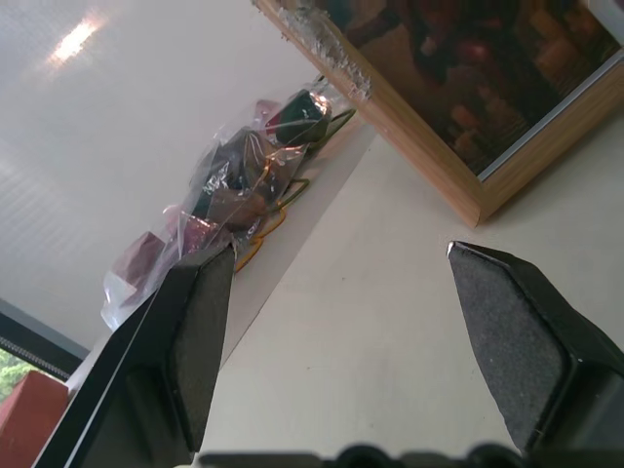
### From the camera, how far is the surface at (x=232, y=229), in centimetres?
35.1cm

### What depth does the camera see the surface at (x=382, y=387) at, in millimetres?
139mm

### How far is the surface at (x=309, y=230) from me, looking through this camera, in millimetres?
284mm

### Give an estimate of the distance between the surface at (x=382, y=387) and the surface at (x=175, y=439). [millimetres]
90mm

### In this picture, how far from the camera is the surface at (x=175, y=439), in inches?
2.6in

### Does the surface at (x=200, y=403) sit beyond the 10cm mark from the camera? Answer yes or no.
no

